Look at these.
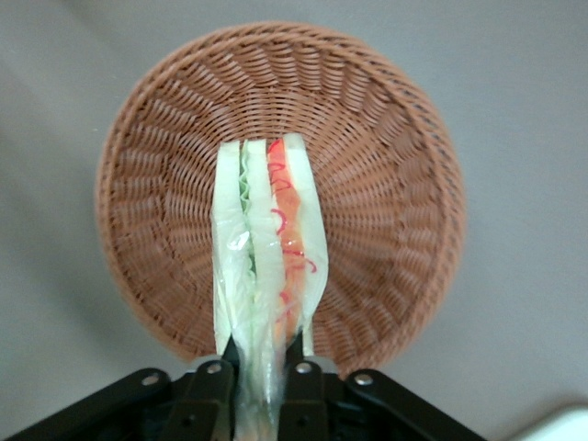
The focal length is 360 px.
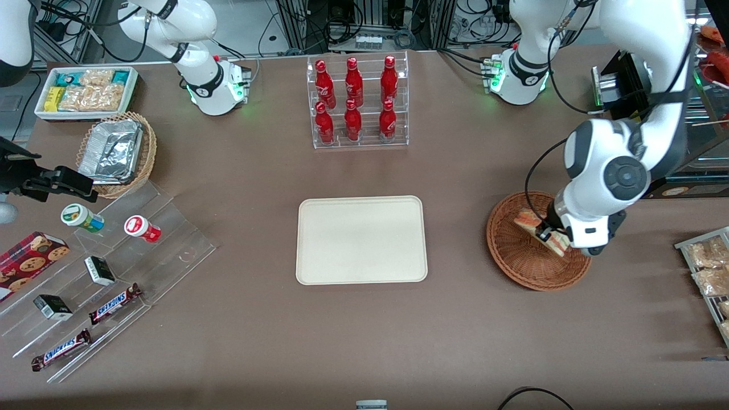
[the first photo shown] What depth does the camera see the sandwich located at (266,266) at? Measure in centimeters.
13.9

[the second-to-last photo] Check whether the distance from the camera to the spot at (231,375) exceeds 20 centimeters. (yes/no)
No

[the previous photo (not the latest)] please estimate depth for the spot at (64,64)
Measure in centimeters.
33.0

